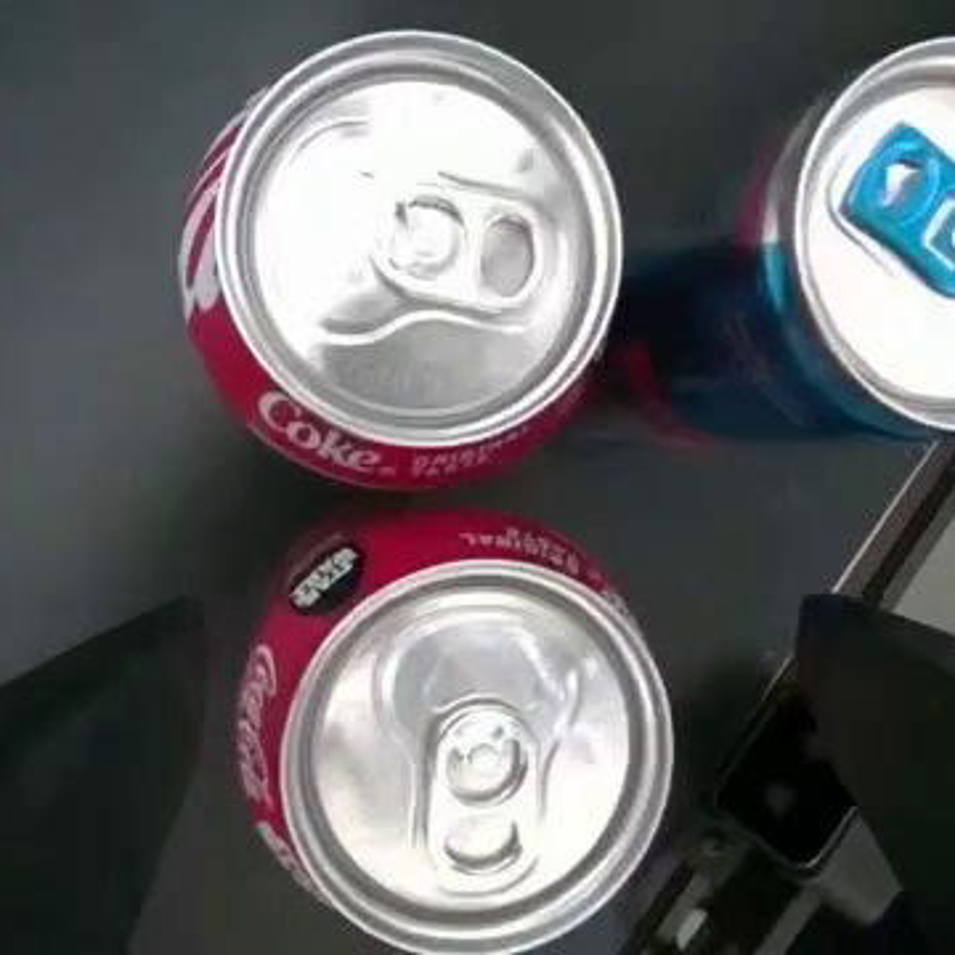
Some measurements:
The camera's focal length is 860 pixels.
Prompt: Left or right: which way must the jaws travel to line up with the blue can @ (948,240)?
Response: right

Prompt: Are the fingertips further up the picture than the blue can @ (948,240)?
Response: no

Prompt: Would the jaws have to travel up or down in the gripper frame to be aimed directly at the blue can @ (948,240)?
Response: up

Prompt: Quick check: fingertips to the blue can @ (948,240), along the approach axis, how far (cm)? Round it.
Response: 2 centimeters

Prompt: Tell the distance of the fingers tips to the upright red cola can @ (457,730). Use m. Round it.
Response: 0.02 meters

